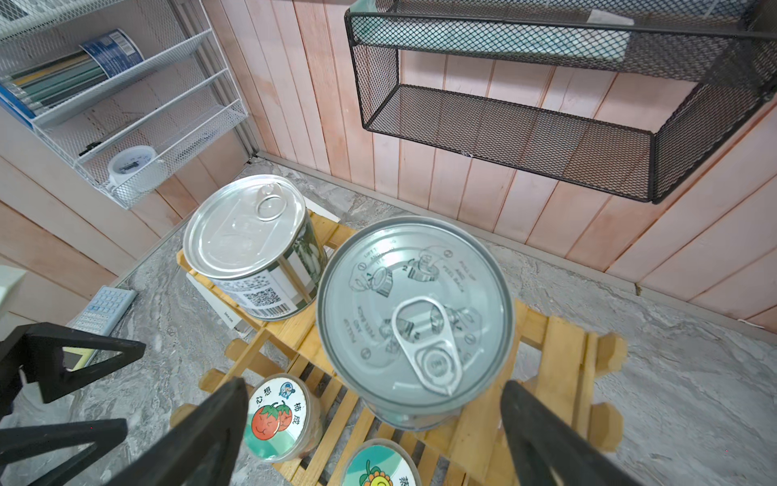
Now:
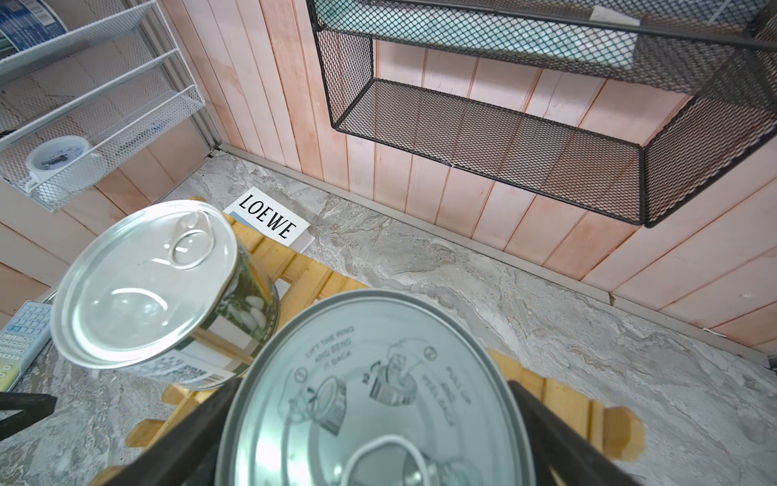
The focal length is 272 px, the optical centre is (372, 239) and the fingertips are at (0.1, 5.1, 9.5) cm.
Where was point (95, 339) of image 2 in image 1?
[213, 262]
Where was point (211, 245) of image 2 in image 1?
[285, 205]
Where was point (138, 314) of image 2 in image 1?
[238, 249]
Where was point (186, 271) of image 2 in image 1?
[268, 222]
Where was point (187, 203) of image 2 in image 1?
[264, 177]
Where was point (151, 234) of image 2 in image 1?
[241, 198]
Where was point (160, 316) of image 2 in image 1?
[255, 250]
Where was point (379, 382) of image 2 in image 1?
[413, 270]
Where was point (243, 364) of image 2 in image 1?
[303, 300]
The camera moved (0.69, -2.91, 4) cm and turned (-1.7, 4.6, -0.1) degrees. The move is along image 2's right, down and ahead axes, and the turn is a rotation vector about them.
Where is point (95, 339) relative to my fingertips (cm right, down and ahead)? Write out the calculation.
Same point in image 1: (213, 262)
Lens distortion: small
Without the rotation = (213, 262) rotated by (1.7, -4.6, 0.1) degrees = (183, 255)
Disparity in x = 183 - 95 = 88 px
Pixels from centre = 183 - 372 = -189 px
Depth = (focal length * move right - pixels from centre * move ahead) / disparity = (272 * 0.69 - (-189) * 4) / 88 = (187.68 - (-756)) / 88 = 943.68 / 88 = 10.7 cm
Right of the camera: about -10.9 cm
Down from the camera: about 3.7 cm
From the fingertips = (right, down, depth) - fingertips = (-10.9, 3.7, 10.7) - (0.1, 5.1, 9.5) = (-11.0, -1.4, 1.2) cm
Would the fingertips close on that exact spot? no
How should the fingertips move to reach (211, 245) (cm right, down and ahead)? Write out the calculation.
Same point in image 1: (285, 205)
Lens distortion: small
Without the rotation = (285, 205) rotated by (1.7, -4.6, 0.1) degrees = (260, 195)
Disparity in y = 195 - 245 = -50 px
Pixels from centre = 195 - 239 = -44 px
Depth = (focal length * move down - pixels from centre * move ahead) / disparity = (272 * (-2.91) - (-44) * 4) / (-50) = (-791.52 - (-176)) / (-50) = -615.52 / (-50) = 12.3 cm
Right of the camera = (x - centre x) * depth / focal length = (211 - 372) * 12.3 / 272 = -7.3 cm
Down from the camera = (y - centre y) * depth / focal length = (245 - 239) * 12.3 / 272 = 0.3 cm
From the fingertips = (right, down, depth) - fingertips = (-7.3, 0.3, 12.3) - (0.1, 5.1, 9.5) = (-7.4, -4.8, 2.8) cm
Would the fingertips close on that exact spot? no
